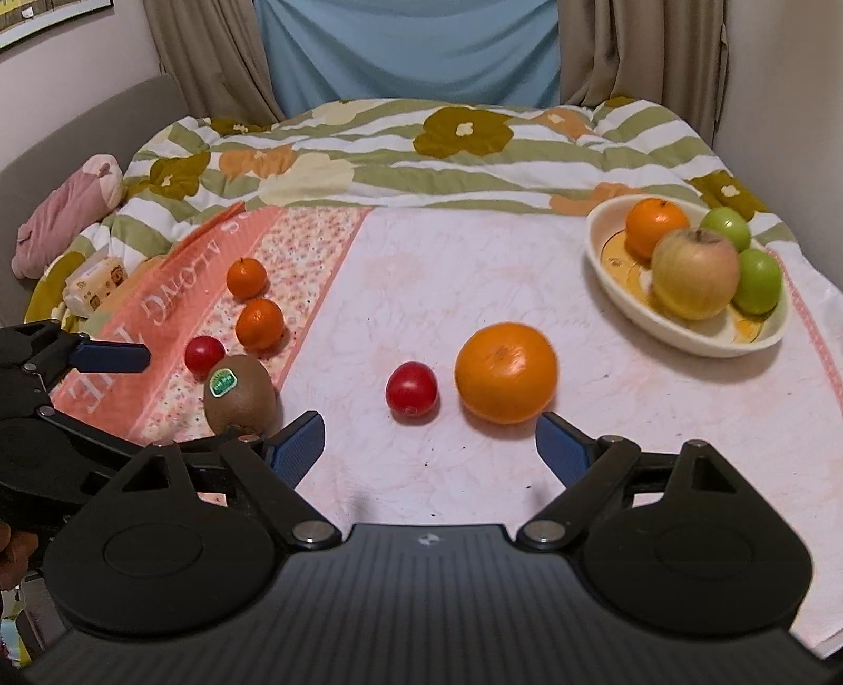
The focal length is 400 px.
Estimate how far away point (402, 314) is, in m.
0.293
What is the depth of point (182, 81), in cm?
117.2
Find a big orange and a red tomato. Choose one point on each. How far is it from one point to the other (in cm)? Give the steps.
Big orange: at (507, 367), depth ≈ 20.2 cm
Red tomato: at (411, 389), depth ≈ 22.0 cm
Gap across the image ≈ 5.3 cm
Depth gap = 22.0 - 20.2 = 1.8 cm
Straight-line distance = √(gap across the image² + depth gap²) = √(5.3² + 1.8²) = 5.6 cm
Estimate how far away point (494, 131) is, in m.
0.864
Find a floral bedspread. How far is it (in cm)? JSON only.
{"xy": [370, 153], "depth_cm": 92.3}
